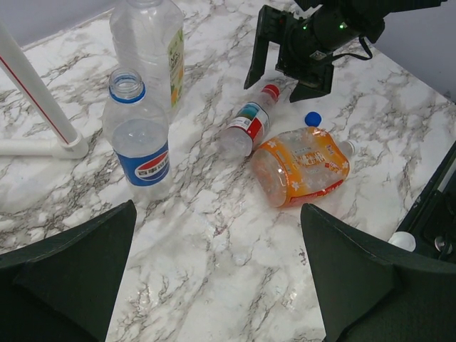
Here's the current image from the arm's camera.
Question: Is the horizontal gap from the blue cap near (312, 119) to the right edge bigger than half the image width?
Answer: no

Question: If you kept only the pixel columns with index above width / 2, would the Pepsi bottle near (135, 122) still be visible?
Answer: no

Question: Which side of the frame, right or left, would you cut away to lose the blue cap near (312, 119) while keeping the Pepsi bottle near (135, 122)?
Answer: right

